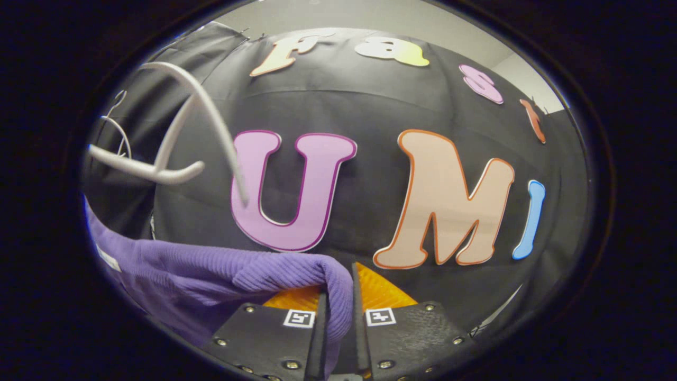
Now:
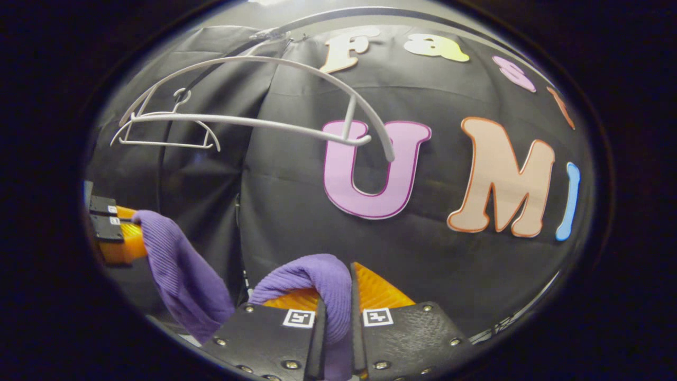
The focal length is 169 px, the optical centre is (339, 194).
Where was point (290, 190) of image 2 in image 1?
[198, 213]
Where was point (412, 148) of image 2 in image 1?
[331, 169]
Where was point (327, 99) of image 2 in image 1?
[248, 104]
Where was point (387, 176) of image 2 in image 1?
[299, 202]
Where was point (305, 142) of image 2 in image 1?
[215, 155]
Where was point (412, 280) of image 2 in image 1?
hidden
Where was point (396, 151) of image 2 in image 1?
[311, 171]
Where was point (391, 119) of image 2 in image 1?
[310, 130]
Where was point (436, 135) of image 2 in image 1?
[364, 151]
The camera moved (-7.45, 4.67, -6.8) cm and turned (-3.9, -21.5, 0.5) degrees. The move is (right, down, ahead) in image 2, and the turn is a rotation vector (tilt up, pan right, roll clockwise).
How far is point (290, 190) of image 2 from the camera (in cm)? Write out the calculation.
Match in image 1: (198, 213)
Lens distortion: too large to triangulate
Estimated depth ≈ 53.5 cm
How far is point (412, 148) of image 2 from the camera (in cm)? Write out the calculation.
Match in image 1: (331, 169)
Lens distortion: too large to triangulate
Estimated depth ≈ 36.4 cm
